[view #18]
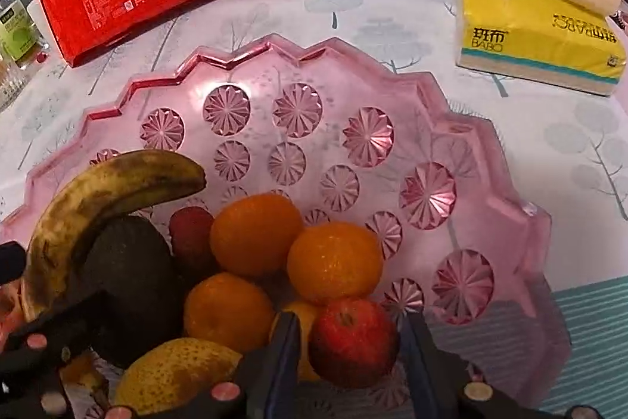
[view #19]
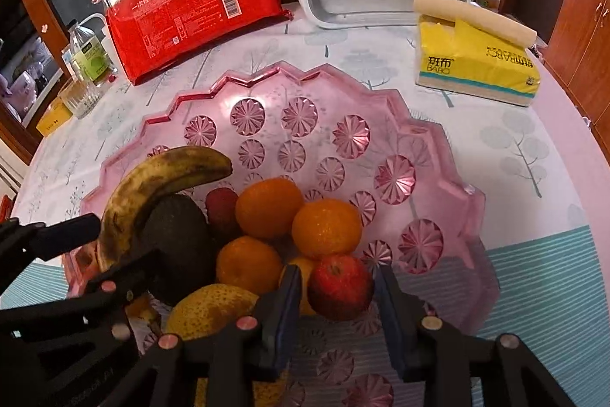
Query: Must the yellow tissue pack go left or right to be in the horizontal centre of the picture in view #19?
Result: Left
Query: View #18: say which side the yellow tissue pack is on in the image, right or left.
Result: Right
